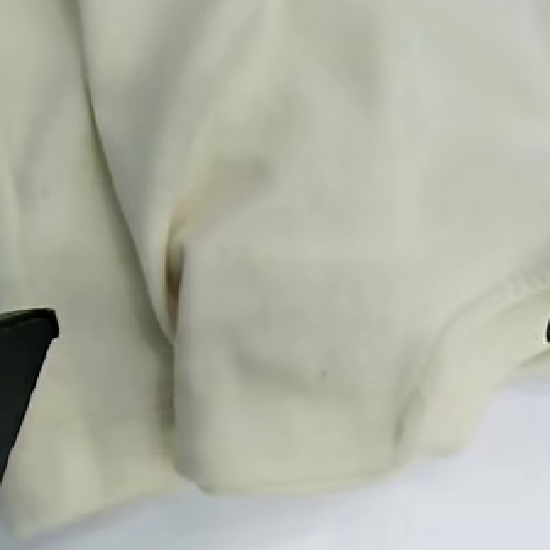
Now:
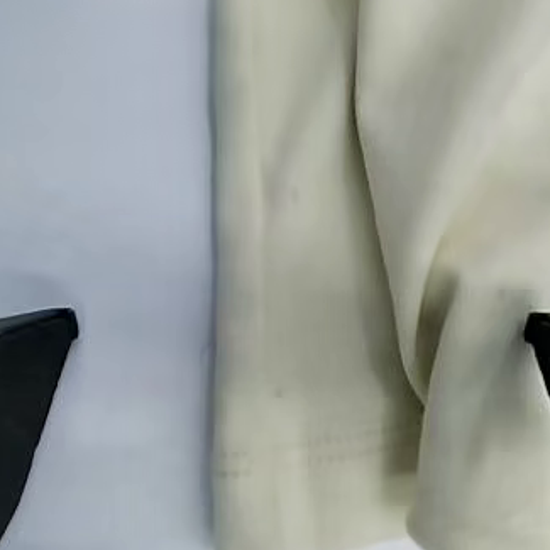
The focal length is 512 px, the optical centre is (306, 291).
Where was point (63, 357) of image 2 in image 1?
on the gripper
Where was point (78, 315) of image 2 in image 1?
on the gripper
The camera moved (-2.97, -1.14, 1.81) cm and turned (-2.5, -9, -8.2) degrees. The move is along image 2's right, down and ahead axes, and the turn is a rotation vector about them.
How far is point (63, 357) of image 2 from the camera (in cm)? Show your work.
Same point in image 1: it moves with the camera, so can't triangulate
Estimated depth ≈ 9.3 cm
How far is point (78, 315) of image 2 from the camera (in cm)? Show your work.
Same point in image 1: it moves with the camera, so can't triangulate
Estimated depth ≈ 9.7 cm
